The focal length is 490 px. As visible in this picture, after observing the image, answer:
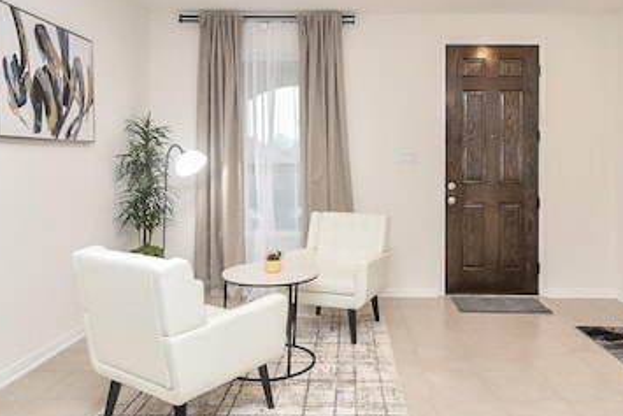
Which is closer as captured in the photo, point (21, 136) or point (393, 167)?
point (21, 136)

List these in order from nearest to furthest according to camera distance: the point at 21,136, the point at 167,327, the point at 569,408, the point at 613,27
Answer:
the point at 167,327
the point at 569,408
the point at 21,136
the point at 613,27

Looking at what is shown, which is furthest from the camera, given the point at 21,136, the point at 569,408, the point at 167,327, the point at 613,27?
the point at 613,27

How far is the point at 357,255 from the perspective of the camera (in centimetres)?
403

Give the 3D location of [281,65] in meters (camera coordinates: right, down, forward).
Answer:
(-0.27, -1.37, 4.66)

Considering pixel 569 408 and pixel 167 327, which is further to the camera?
pixel 569 408

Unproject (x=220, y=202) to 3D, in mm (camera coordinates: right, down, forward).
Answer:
(-824, -71, 4744)

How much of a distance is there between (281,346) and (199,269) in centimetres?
236

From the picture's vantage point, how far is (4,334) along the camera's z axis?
10.1 ft

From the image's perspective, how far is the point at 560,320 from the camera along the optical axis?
3971mm

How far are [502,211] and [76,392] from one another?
12.0 ft

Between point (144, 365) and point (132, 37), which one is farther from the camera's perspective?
point (132, 37)

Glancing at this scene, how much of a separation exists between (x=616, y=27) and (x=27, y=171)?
16.5 ft

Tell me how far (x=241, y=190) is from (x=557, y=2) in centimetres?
337

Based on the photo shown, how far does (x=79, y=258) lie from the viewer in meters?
2.35

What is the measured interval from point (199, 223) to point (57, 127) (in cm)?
167

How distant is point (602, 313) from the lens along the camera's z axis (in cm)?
412

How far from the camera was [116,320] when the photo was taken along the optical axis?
232 cm

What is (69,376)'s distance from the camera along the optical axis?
126 inches

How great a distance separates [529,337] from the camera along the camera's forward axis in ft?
11.8

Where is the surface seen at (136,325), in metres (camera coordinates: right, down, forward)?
(-0.72, 0.48, 2.24)

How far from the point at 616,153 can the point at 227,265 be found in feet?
12.7

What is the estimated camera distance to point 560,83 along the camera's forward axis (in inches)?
175
